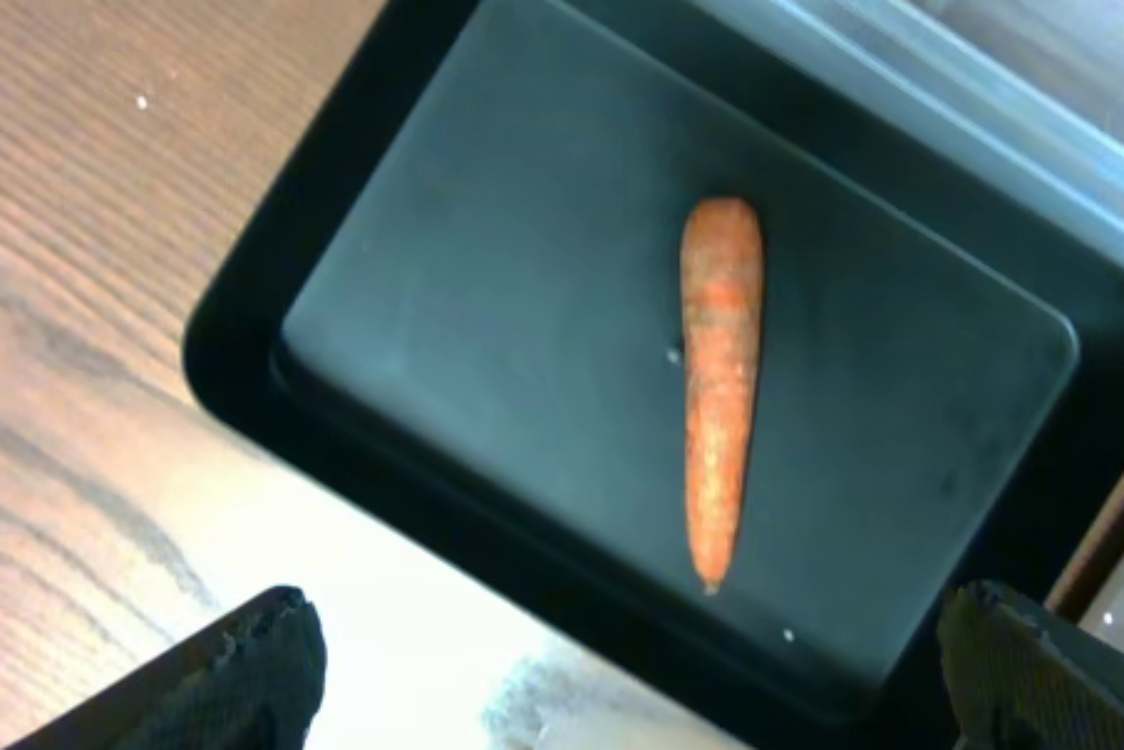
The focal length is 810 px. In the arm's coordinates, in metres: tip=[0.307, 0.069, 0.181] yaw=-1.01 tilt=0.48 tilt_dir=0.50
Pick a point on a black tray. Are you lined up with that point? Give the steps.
Black tray: pixel (430, 343)
Spot straight below the gripper: (605, 450)
Error right in the picture ≈ -0.062 m
Error up in the picture ≈ 0.037 m
Picture right, in the arm's axes = (cos(yaw), sin(yaw)) = (cos(-1.01), sin(-1.01)) = (0.532, -0.847)
Picture up, in the arm's axes = (-sin(yaw), cos(yaw)) = (0.847, 0.532)
Move = error right × picture right + error up × picture up = -0.062 × (0.532, -0.847) + 0.037 × (0.847, 0.532) = (-0.002, 0.072) m
Target = tip + move = (0.307, 0.069) + (-0.002, 0.072) = (0.305, 0.141) m
Distance to move = √((-0.002)² + 0.072²) = 0.072 m
Lined up (within 0.02 m)? 0.072 ≥ 0.02, so no
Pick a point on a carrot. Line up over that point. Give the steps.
Carrot: pixel (723, 244)
Spot straight below the gripper: (605, 450)
Error right in the picture ≈ 0.036 m
Error up in the picture ≈ 0.069 m
Picture right, in the arm's axes = (cos(yaw), sin(yaw)) = (cos(-1.01), sin(-1.01)) = (0.532, -0.847)
Picture up, in the arm's axes = (-sin(yaw), cos(yaw)) = (0.847, 0.532)
Move = error right × picture right + error up × picture up = 0.036 × (0.532, -0.847) + 0.069 × (0.847, 0.532) = (0.078, 0.006) m
Target = tip + move = (0.307, 0.069) + (0.078, 0.006) = (0.385, 0.075) m
Distance to move = √(0.078² + 0.006²) = 0.078 m
Lined up before moving (within 0.02 m)? 0.078 ≥ 0.02, so no
